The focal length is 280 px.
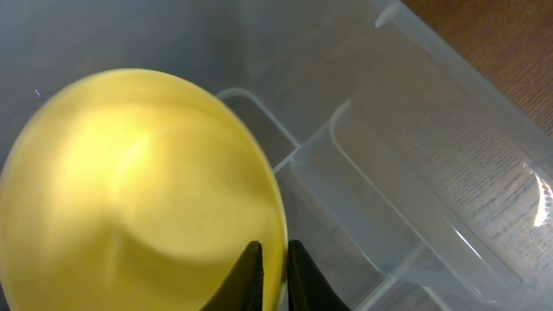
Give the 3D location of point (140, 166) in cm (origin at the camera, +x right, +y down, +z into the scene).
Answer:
(-6.7, 0.5, 13.6)

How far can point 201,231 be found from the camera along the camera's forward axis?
134 millimetres

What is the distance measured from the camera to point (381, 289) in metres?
0.185

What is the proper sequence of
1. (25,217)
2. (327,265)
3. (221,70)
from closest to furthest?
(25,217)
(327,265)
(221,70)

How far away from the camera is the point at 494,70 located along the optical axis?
217 mm

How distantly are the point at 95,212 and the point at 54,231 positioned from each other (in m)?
0.017

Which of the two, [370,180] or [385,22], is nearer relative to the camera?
[370,180]

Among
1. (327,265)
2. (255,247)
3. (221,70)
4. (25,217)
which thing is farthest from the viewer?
(221,70)

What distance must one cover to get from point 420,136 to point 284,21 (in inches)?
5.48

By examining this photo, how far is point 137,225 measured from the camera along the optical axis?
0.440ft

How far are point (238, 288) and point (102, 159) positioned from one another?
105 millimetres

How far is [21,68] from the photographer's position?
0.218 m

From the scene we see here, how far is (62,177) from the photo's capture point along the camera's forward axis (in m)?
0.125

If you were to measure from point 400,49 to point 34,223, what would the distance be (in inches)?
9.92

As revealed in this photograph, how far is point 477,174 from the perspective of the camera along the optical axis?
0.659 ft

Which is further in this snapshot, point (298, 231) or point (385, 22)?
point (385, 22)

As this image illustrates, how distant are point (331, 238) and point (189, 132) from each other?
11.9 centimetres

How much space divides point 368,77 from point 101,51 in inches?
8.33

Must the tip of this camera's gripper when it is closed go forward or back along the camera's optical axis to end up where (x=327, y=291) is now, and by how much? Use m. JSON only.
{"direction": "back", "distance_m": 0.034}

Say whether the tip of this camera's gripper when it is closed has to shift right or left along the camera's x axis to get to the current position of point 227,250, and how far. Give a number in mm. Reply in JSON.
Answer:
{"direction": "left", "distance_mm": 23}

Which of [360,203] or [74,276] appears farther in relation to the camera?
[360,203]

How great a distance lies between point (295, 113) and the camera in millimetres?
210

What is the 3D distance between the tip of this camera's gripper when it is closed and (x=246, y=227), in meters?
0.041

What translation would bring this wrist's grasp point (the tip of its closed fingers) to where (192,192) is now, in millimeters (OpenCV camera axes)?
(-40, -16, 40)

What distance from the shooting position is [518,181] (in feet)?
0.656

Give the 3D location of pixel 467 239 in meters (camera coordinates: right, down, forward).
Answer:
(0.131, 0.058, 0.192)

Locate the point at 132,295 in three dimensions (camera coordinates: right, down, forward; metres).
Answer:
(-0.068, 0.065, 0.130)
